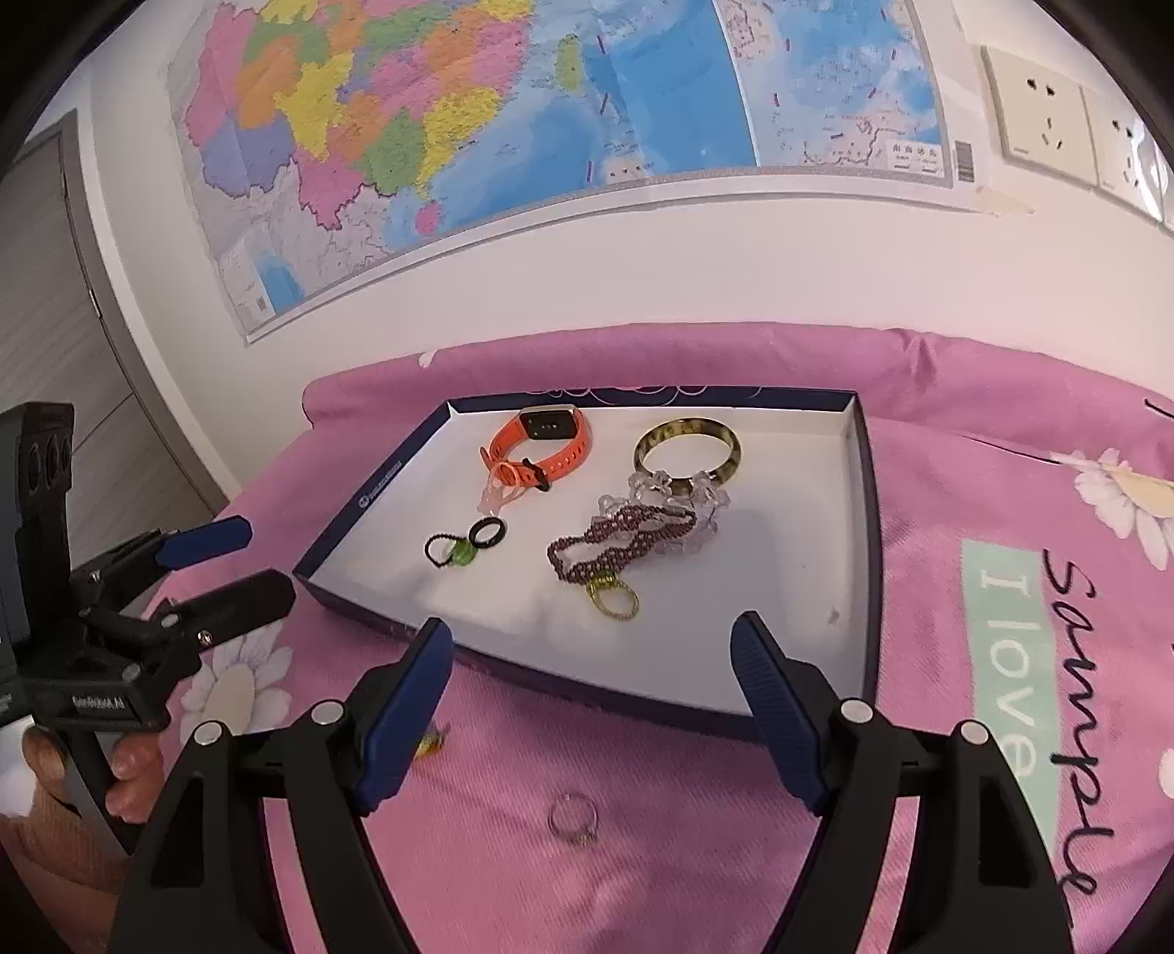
Query: What camera-frame translation would place the orange watch near (560,422) exactly where the map near (365,180) is (left/right, up/down, forward/back)? (in inches)
Result: left: 7.8 / up: 10.2 / forward: 0.6
Query: The shallow navy box near (792,551) stays where it is. Does the orange watch near (560,422) need to be moved left or right to reach it?
Result: right
Query: From the shallow navy box near (792,551), is the map near (365,180) down or up in the frame?
Result: up
Query: From the camera's point of view, does the shallow navy box near (792,551) need to move closer or farther to get to the orange watch near (560,422)?
Result: farther
